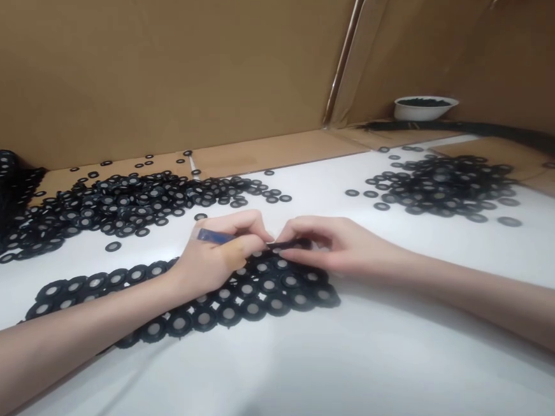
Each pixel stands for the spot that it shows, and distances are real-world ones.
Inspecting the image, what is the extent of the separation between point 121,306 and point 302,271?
167 mm

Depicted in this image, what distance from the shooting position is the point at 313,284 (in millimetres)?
207

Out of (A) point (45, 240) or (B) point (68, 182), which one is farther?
(B) point (68, 182)

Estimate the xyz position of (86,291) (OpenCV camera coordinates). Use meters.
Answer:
(-0.201, 0.117, 0.173)

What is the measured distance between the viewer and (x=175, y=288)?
0.470ft

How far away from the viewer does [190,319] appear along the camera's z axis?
0.165 meters

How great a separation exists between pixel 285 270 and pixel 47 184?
1.627ft

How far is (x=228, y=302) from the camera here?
0.596 feet

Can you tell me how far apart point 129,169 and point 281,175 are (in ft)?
1.026

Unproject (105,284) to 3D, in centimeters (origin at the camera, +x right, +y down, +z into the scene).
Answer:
(-18.5, 11.0, 18.1)

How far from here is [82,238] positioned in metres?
0.228

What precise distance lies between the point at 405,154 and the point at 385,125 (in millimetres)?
165

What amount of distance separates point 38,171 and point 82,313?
48.7cm

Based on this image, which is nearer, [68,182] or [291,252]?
[291,252]

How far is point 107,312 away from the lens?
4.75 inches

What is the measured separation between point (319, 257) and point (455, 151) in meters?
0.431

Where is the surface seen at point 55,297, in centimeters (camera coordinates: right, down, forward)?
(-23.0, 12.5, 16.3)

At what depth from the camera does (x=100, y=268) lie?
0.652 ft

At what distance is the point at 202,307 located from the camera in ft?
0.574

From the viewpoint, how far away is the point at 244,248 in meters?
0.158
